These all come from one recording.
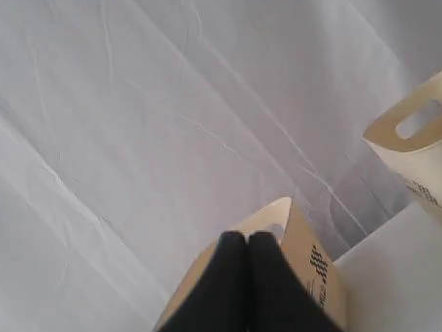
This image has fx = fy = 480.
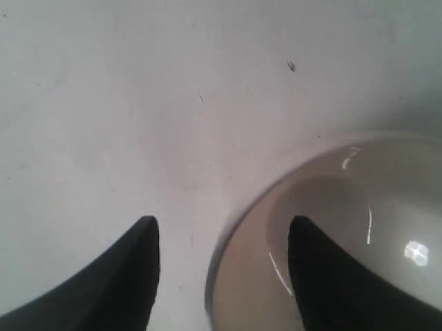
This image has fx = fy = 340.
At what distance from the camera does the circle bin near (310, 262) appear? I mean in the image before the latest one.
The camera sees the circle bin near (310, 262) at a depth of 56.4 cm.
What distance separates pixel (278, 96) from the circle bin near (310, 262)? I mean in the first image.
The vector from pixel (278, 96) to the circle bin near (310, 262) has a length of 30.3 cm.
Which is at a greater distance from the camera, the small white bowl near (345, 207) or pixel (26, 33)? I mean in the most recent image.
When the small white bowl near (345, 207) and pixel (26, 33) are compared by camera distance, the farther is the small white bowl near (345, 207).
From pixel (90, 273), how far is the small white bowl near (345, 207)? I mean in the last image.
The straight-line distance between pixel (90, 273) and the small white bowl near (345, 207) is 12.0 cm.
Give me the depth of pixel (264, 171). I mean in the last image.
The distance between the lens and pixel (264, 171) is 15.8 cm.
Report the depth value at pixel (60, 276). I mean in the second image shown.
The range from the camera to pixel (60, 276) is 15.7 cm.
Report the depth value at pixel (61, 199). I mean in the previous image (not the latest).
The distance from the camera to pixel (61, 199) is 78.7 cm.
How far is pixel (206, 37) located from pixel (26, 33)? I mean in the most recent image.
The distance separating pixel (206, 37) and pixel (26, 33) is roughly 7.0 cm.
